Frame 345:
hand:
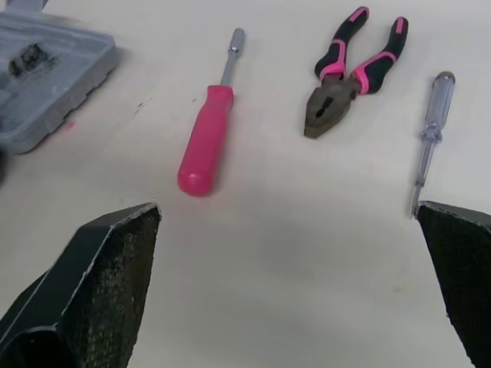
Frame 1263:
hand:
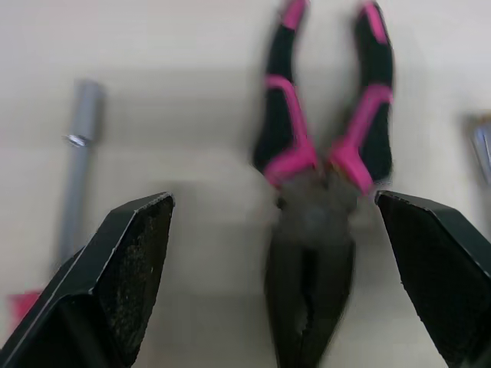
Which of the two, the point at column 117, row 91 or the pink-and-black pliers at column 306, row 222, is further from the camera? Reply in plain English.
My answer is the point at column 117, row 91.

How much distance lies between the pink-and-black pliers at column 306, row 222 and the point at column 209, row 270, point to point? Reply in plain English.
About 1.4 inches apart.

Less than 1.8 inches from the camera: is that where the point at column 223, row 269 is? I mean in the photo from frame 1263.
Nope.

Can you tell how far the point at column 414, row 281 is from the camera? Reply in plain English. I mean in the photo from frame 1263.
Depth: 3.1 inches.

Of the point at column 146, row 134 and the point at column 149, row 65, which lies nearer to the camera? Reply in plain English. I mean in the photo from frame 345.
Should be the point at column 146, row 134.

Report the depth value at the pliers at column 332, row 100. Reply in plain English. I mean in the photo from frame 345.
Approximately 9.8 inches.

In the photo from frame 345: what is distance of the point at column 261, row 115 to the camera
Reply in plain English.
Looks like 10.1 inches.

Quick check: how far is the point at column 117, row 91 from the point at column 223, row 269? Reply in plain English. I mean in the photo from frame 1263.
About 3.5 inches apart.

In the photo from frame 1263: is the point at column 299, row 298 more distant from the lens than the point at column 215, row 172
Nope.

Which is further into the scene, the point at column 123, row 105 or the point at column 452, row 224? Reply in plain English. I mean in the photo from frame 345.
I think the point at column 123, row 105.

